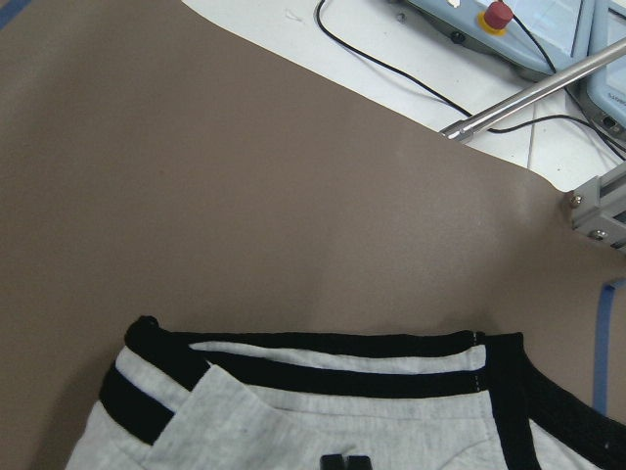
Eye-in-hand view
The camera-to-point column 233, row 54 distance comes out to 290 mm.
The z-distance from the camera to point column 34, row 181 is 221 mm.
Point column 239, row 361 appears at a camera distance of 202 mm.
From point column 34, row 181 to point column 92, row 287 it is 62 mm.
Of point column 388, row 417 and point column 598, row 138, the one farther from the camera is point column 598, row 138.
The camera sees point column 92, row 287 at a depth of 209 mm.
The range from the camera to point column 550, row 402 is 248 mm.
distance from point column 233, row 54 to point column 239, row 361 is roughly 194 mm
